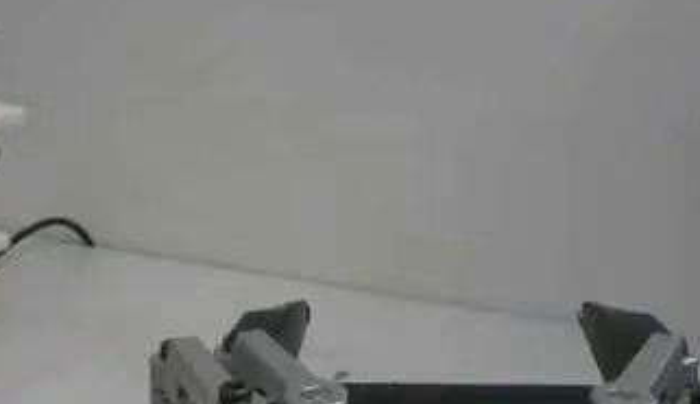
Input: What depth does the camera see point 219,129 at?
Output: 0.648 m.
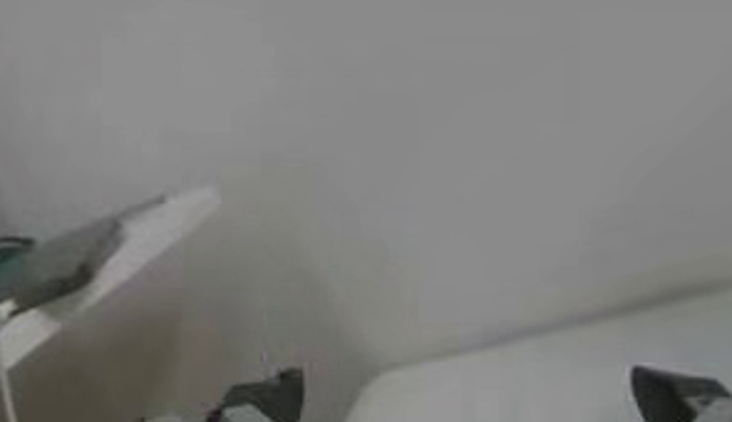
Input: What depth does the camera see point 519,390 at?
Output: 0.605 m.
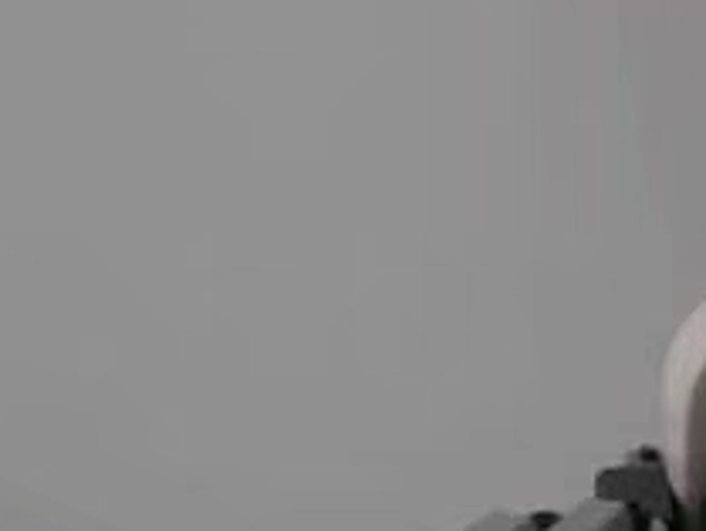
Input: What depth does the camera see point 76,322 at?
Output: 0.678 m.
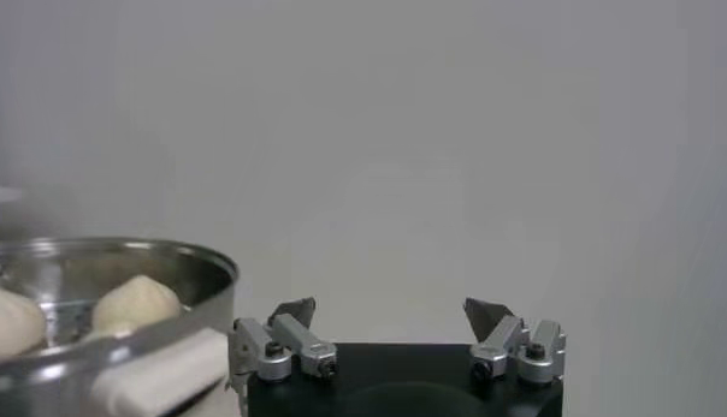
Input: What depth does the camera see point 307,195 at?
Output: 0.607 m.
